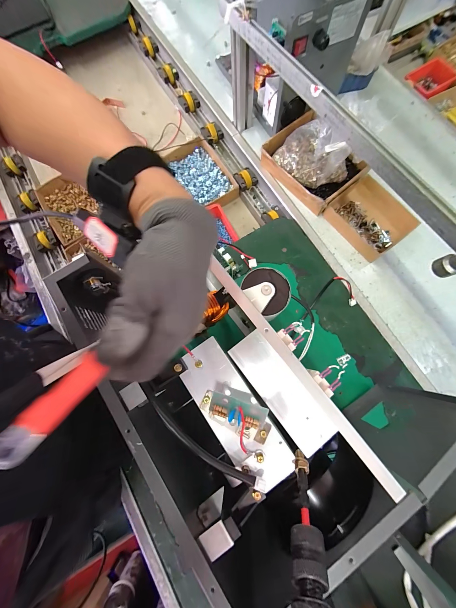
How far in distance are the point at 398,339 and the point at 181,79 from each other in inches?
38.87

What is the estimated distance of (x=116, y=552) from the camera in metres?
0.856

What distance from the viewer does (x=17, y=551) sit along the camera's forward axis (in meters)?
0.172

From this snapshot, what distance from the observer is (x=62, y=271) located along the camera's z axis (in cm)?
29.5

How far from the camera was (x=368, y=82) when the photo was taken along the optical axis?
625 mm

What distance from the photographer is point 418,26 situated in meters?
0.731

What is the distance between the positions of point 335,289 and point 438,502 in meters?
0.437

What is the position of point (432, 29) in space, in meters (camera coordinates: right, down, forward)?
(0.726, -0.973, 0.760)

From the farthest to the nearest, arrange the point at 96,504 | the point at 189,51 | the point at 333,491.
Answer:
the point at 189,51 → the point at 96,504 → the point at 333,491

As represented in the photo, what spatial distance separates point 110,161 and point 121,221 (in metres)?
0.047

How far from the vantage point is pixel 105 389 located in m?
0.262

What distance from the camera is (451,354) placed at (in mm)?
468

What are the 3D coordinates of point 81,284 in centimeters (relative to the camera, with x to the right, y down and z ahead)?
(-20.8, -2.9, 33.1)

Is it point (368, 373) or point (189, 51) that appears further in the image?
point (189, 51)

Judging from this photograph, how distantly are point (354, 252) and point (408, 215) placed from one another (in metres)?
0.141

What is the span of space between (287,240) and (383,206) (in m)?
0.251

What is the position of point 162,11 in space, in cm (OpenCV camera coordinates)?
(-23.0, -105.1, 81.0)

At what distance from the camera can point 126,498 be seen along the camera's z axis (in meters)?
0.447

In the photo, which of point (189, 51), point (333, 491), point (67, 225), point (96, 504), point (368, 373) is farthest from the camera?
point (189, 51)

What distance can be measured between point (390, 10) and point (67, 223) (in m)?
1.036

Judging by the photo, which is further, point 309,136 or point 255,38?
point 309,136

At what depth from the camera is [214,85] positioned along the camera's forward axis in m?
0.704
